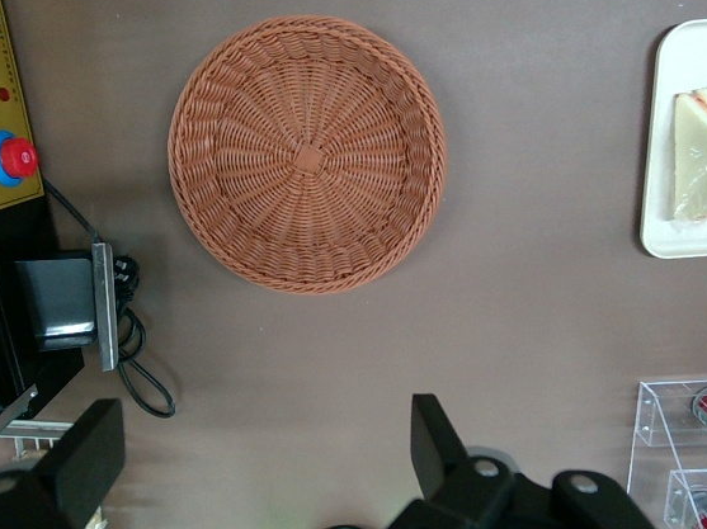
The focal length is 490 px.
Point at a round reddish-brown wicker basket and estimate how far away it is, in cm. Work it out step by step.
Pixel: (307, 138)
Endpoints: (307, 17), (307, 293)
Apparent span = 293 − 17 = 276 px
Actual span ≈ 28.9 cm
Depth = focal length × actual span / apparent span = 490 × 28.9 / 276 = 51.3 cm
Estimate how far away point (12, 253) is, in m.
0.519
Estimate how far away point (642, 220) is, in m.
0.576
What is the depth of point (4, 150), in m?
0.496
